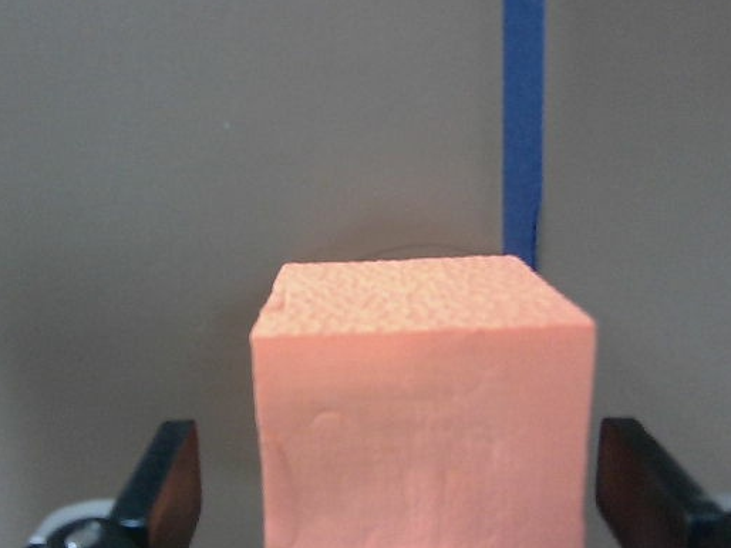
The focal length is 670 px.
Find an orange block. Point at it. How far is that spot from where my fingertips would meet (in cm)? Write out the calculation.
Where the fingertips would meet: pixel (396, 438), depth ≈ 15.9 cm
Orange block: pixel (423, 436), depth ≈ 11.8 cm
Ahead = object depth - fingertip depth = 11.8 - 15.9 = -4.1 cm
Right of the fingertips ≈ 0.2 cm
Down from the fingertips ≈ -1.0 cm
Distance = sqrt(ahead^2 + right^2 + down^2) = sqrt((-4.1)^2 + 0.2^2 + (-1.0)^2) = 4.2 cm
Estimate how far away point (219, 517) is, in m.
0.19
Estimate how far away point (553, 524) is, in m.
0.12
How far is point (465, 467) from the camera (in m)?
0.12
